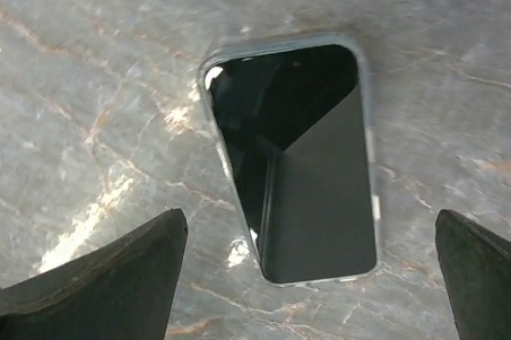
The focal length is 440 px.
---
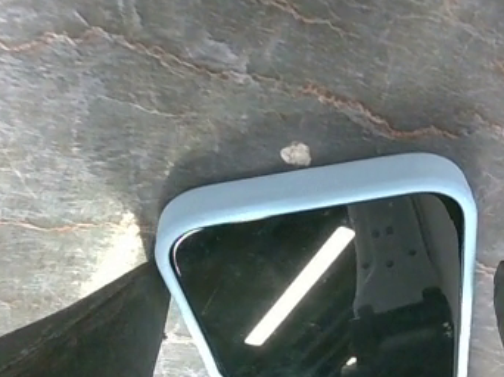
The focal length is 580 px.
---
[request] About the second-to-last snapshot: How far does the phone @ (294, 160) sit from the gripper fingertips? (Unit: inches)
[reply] 3.0 inches
